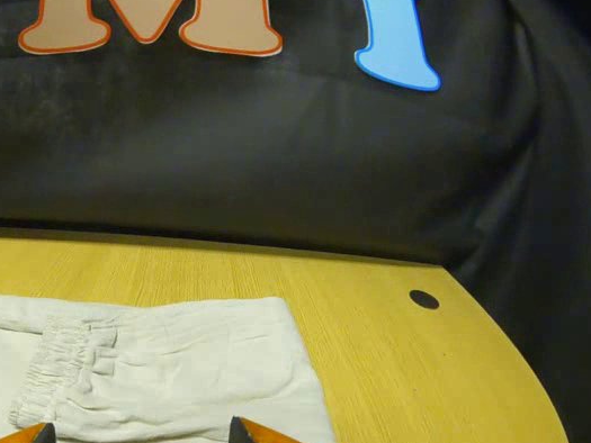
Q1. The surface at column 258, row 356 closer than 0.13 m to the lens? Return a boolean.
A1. False

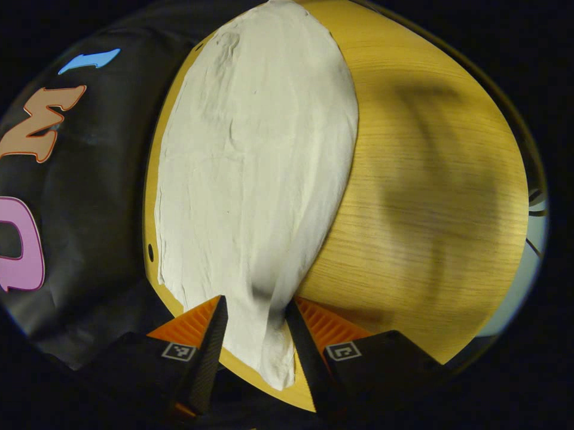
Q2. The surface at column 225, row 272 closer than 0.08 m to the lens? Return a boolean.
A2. False

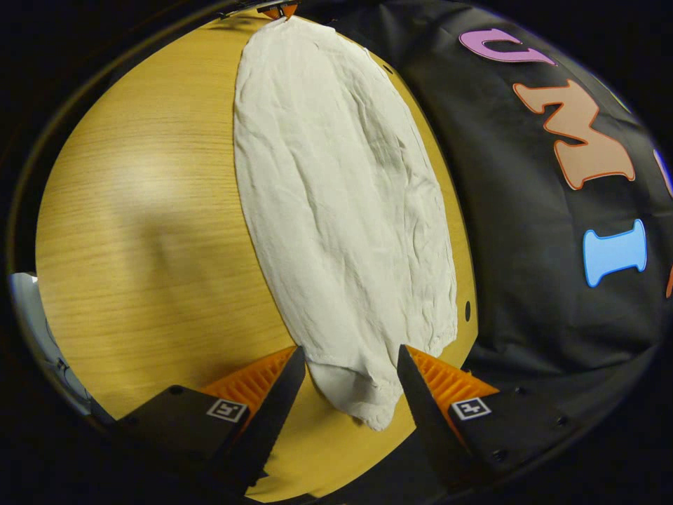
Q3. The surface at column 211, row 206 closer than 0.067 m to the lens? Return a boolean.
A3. False

